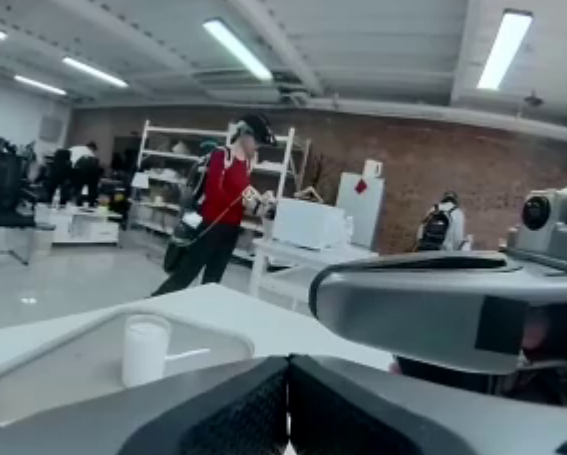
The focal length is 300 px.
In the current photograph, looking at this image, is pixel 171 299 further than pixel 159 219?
No

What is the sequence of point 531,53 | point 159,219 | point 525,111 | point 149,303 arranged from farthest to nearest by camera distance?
point 159,219 → point 525,111 → point 531,53 → point 149,303

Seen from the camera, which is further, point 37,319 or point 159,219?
point 159,219

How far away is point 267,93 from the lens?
4364mm

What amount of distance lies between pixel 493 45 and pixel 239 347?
8.935 feet

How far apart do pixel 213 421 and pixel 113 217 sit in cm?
438.6

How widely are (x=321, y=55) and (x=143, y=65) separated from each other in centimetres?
313.0

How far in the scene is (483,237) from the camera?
3563 mm

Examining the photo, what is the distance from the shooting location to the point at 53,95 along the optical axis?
4.730 metres

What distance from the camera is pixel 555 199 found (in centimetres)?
11.9

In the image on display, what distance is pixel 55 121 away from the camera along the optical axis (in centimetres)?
491.5

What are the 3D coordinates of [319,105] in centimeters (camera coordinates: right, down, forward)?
(52.9, -179.5, 421.3)

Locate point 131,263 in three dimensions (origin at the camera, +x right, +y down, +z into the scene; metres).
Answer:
(-1.753, 0.433, 3.306)

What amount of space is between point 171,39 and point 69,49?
2.238m

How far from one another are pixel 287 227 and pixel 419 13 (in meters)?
2.344

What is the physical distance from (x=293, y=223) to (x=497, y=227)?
326.2 cm

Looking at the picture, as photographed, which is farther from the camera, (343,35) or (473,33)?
(343,35)

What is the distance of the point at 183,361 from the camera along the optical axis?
43.5 centimetres

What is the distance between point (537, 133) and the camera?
307.2 cm

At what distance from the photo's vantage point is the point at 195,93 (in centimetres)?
479.9

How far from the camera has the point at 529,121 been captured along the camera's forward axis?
3.028 metres

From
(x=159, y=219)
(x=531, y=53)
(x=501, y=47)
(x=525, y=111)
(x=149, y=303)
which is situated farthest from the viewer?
(x=159, y=219)

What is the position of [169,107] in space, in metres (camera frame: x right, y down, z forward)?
(-2.005, -2.079, 4.872)
